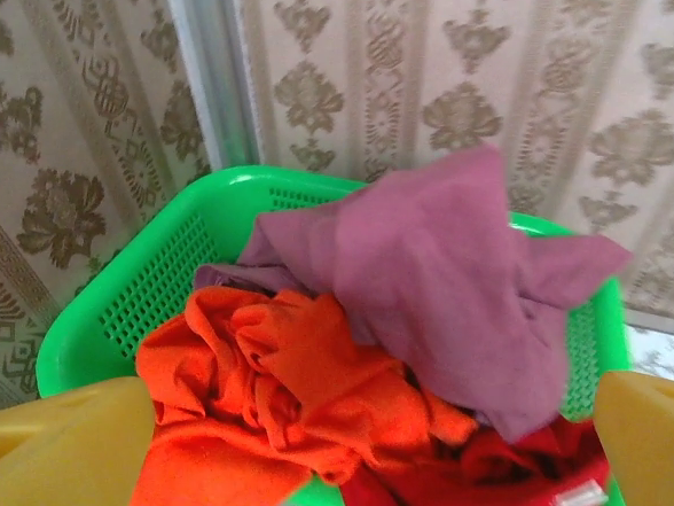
- If you want to line up with the green basket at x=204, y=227, is it a left or a right move?
- left
- Is the gripper going to be short of the green basket even after moving 10 centimetres in the direction it points? Yes or no?
- yes
